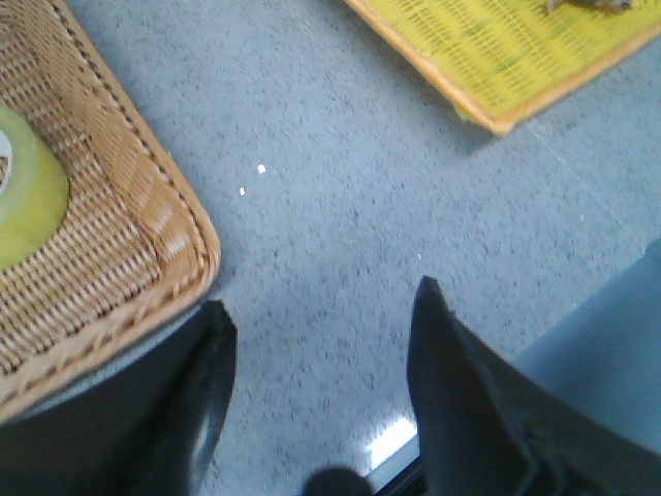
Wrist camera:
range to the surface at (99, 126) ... 35.4 centimeters
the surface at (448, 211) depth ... 38.7 centimeters
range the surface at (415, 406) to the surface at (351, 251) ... 25.4 centimeters
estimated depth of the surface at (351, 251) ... 37.1 centimeters
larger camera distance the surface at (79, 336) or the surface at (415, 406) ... The surface at (79, 336)
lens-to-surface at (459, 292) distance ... 36.4 centimeters
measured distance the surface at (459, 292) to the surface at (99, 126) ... 27.9 centimeters
